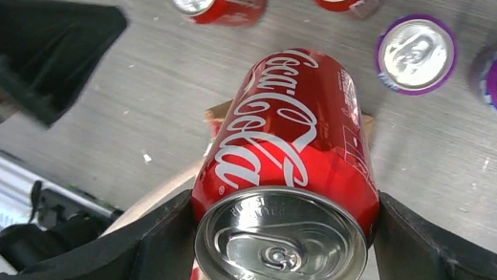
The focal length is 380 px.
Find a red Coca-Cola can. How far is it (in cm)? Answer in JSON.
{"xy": [286, 194], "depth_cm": 10.9}
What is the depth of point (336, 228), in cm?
10.9
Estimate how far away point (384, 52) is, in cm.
29.8
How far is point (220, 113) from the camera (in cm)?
32.2
